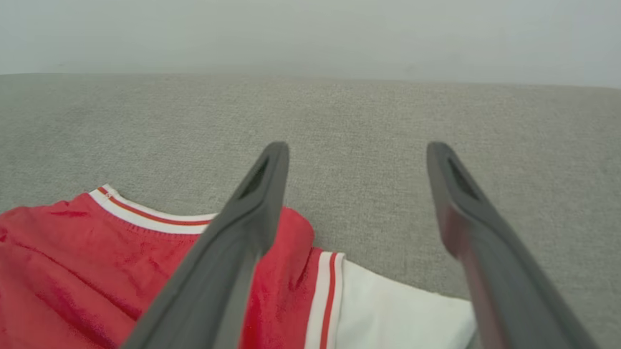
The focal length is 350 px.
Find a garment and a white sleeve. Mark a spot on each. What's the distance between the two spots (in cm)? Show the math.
Garment: pixel (21, 308), depth ≈ 18.4 cm
White sleeve: pixel (407, 327), depth ≈ 19.1 cm
Difference across the image ≈ 21.5 cm
Depth difference = 19.1 - 18.4 = 0.7 cm
Straight-line distance = sqrt(difference across the image^2 + depth difference^2) = sqrt(21.5^2 + 0.7^2) = 21.5 cm
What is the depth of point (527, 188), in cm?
26.8
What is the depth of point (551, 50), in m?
0.533
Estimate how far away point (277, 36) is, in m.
0.595
